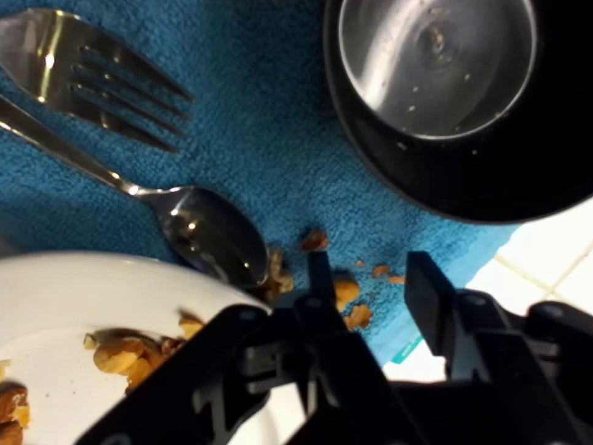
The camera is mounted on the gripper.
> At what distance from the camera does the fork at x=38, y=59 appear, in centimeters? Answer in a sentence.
The fork at x=38, y=59 has a depth from the camera of 14.0 cm.
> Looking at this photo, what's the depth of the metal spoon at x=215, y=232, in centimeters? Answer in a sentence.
The metal spoon at x=215, y=232 sits 16.9 cm from the camera.
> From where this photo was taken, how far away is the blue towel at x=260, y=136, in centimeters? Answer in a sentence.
The distance from the camera to the blue towel at x=260, y=136 comes out to 16.0 cm.
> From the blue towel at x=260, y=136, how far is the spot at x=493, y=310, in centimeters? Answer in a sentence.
As the crow flies, the blue towel at x=260, y=136 to the spot at x=493, y=310 is 9.3 cm.
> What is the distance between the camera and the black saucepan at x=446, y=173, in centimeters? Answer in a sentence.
From the viewpoint of this photo, the black saucepan at x=446, y=173 is 15.9 cm away.
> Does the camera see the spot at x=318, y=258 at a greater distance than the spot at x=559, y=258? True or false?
False.
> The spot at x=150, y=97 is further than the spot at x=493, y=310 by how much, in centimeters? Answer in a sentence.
The distance from the camera to the spot at x=150, y=97 minus the distance to the spot at x=493, y=310 comes out to 2.7 cm.
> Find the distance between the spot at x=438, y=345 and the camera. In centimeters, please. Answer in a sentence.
The depth at the spot at x=438, y=345 is 13.9 cm.
